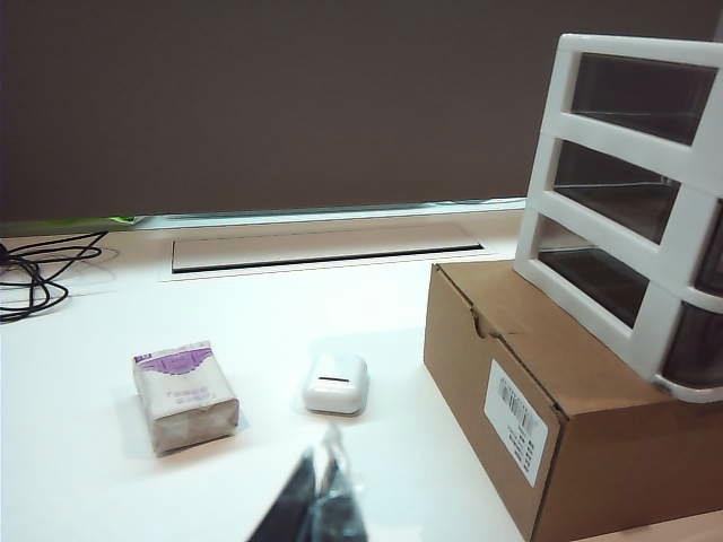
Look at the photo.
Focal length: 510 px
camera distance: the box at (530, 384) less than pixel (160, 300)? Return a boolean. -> true
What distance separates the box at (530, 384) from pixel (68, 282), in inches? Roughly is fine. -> In the real scene, the box at (530, 384) and pixel (68, 282) are separated by 18 in, point to point.
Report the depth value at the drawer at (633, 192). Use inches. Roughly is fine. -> The drawer at (633, 192) is at a depth of 11 in.
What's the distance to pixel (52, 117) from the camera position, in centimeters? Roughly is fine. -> The camera is separated from pixel (52, 117) by 53 cm.
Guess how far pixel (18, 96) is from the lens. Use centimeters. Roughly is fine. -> The camera is separated from pixel (18, 96) by 52 cm.
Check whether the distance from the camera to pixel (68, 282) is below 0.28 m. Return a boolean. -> false
